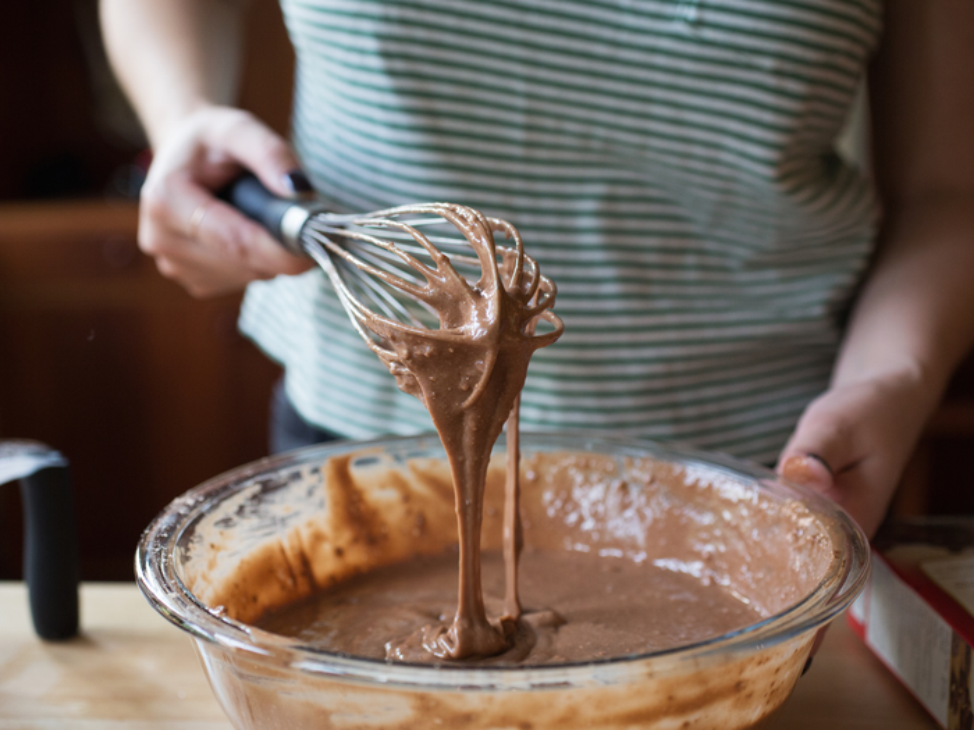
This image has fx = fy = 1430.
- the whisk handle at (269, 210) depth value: 0.60 m
